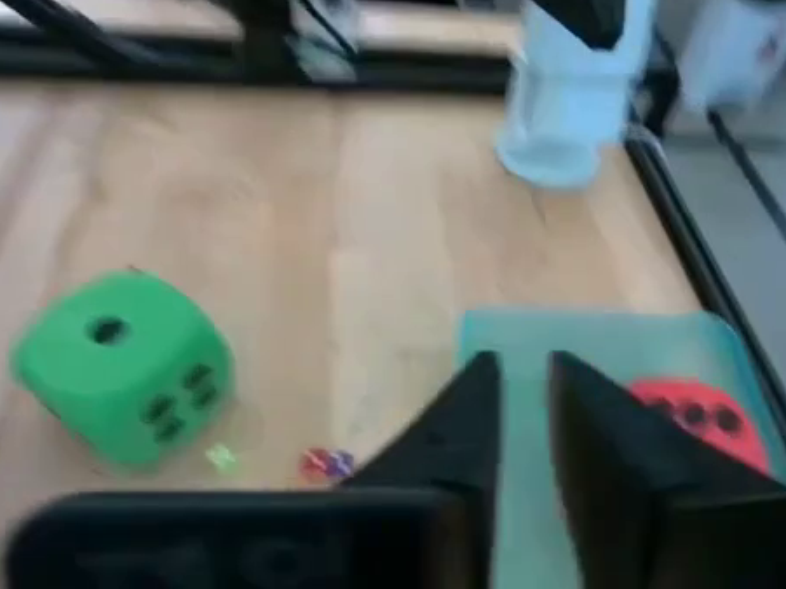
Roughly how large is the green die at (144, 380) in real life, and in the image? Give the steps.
Real size ≈ 10.3 cm
Edge pixels: (63, 299), (198, 433)
Size in pixels = √((198 − 63)² + (433 − 299)²) = 190 px
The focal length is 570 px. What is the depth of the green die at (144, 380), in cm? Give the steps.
Distance = focal length × real size / size in pixels = 570 × 10.3 / 190 = 30.9 cm
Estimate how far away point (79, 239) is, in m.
0.417
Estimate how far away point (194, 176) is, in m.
0.475
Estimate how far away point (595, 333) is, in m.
0.383
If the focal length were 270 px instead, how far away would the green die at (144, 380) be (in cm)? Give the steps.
Distance = focal length × real size / size in pixels = 270 × 10.3 / 190 = 14.6 cm
